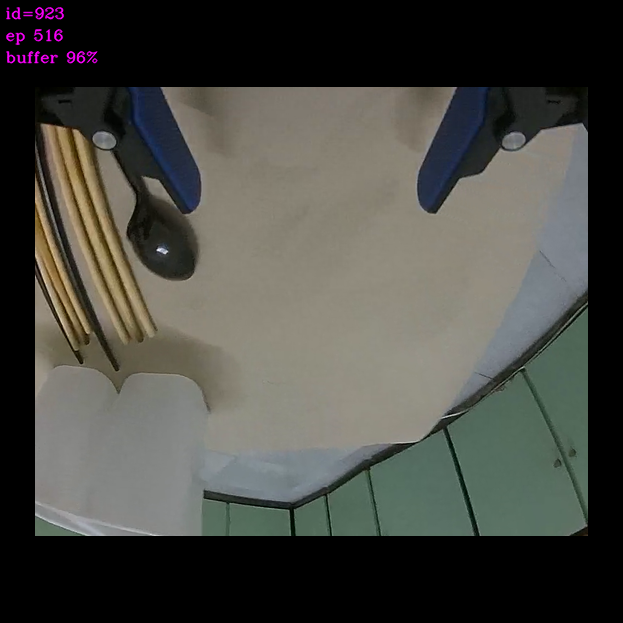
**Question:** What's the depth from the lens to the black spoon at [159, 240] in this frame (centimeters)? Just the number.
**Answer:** 15.0

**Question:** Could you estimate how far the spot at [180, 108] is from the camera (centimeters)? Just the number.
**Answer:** 11.7

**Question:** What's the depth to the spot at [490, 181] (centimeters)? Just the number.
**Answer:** 15.2

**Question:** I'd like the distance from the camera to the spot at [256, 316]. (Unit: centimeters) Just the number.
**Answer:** 20.2

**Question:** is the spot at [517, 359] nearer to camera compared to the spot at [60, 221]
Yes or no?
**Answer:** No

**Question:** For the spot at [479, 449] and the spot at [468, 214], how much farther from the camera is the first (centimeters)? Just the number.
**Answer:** 96.0

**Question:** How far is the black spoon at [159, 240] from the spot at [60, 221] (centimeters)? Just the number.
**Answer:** 6.6

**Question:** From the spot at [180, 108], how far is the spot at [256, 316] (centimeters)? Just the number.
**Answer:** 12.6

